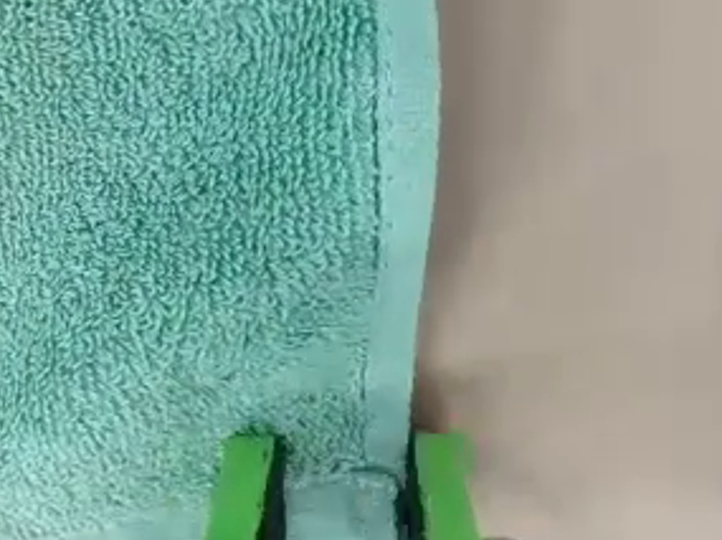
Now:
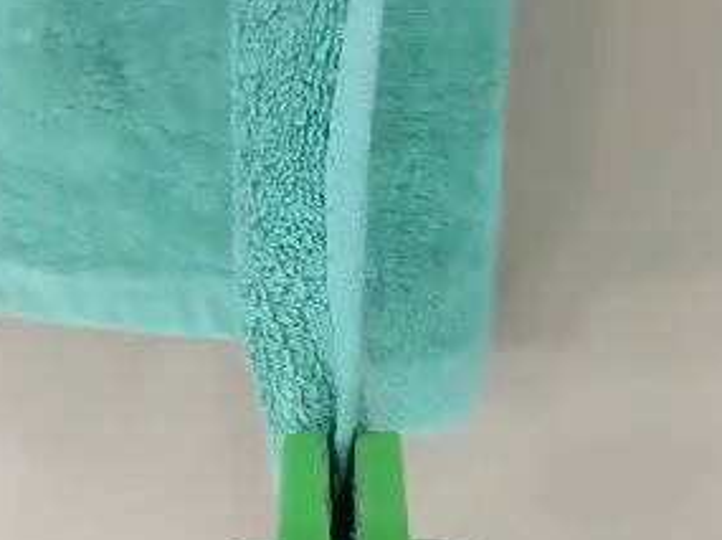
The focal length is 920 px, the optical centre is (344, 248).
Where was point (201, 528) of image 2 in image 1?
out of view
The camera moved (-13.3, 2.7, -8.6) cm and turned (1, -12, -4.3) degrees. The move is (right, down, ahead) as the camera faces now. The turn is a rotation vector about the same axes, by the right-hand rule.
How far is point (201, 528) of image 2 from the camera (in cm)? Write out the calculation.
In image 1: out of view, so can't triangulate
Depth ≈ 30.8 cm
